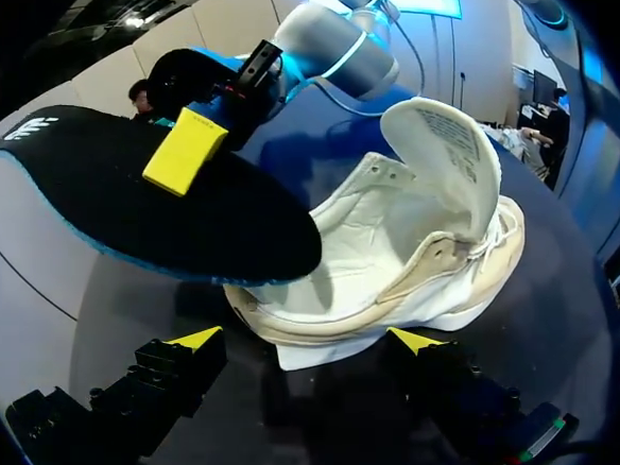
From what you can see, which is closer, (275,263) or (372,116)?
(275,263)

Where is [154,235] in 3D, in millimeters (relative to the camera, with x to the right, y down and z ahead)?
(-53, 0, 64)

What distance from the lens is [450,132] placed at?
8.0 cm

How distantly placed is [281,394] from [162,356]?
13.5 cm

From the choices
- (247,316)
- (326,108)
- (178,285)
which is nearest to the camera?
(247,316)

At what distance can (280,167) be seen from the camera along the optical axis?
0.380m

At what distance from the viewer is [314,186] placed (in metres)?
0.323

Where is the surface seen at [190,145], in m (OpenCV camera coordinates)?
(-0.051, -0.038, 0.082)

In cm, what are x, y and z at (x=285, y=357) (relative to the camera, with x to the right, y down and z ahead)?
(-2.0, 10.1, 16.2)

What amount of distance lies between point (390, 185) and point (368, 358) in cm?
13.8

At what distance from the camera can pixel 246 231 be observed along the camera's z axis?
91mm

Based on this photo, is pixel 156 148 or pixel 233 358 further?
pixel 233 358

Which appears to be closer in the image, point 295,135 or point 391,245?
point 391,245

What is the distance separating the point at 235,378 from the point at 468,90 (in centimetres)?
275.0

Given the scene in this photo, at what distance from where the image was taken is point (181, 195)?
79 millimetres

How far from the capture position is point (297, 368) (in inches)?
6.48

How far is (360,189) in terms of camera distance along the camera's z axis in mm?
151

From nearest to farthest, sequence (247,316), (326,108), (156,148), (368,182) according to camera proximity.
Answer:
(156,148)
(247,316)
(368,182)
(326,108)

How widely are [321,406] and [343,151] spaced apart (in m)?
0.372

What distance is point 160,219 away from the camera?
0.069m

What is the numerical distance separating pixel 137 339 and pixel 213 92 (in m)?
0.296

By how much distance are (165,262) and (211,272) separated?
1.7cm

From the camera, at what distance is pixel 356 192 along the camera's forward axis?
0.152m
